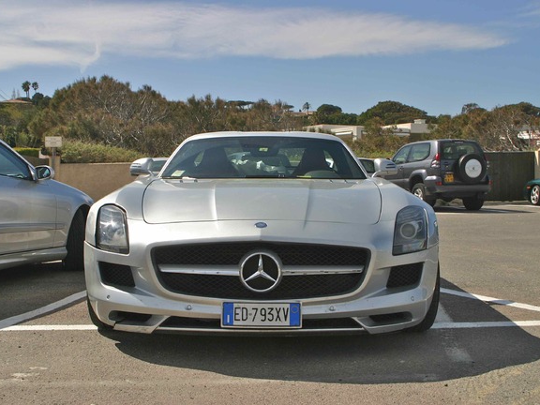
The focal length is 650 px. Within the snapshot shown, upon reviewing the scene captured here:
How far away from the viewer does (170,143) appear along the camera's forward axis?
120ft

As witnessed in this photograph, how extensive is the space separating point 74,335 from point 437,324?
2.46 metres

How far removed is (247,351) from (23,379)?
1.27 m

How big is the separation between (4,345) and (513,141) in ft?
131

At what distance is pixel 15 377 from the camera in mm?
3469

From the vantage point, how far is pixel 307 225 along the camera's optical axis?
12.1 ft

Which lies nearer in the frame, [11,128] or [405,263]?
[405,263]

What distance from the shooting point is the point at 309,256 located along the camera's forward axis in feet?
12.0

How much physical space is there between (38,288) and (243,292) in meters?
3.02

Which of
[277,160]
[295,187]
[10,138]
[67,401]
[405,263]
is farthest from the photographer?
[10,138]

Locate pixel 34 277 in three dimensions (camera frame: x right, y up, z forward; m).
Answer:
(-2.33, -0.75, 6.41)

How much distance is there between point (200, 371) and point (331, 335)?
0.75 meters

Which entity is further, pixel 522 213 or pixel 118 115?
pixel 118 115

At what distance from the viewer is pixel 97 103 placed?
40.4 meters

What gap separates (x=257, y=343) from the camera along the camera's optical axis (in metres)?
4.06

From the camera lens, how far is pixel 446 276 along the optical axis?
6.50 meters

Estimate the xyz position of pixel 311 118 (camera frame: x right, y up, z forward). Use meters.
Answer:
(4.53, 9.11, 70.83)

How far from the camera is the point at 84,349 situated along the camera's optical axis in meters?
3.96

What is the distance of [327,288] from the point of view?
364 cm

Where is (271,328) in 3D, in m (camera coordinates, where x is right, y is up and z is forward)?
(0.01, -0.68, 3.51)

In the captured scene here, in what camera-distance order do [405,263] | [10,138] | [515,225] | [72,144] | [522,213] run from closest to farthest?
[405,263], [515,225], [522,213], [72,144], [10,138]

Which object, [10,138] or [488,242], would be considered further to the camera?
[10,138]

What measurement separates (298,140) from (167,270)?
7.88ft
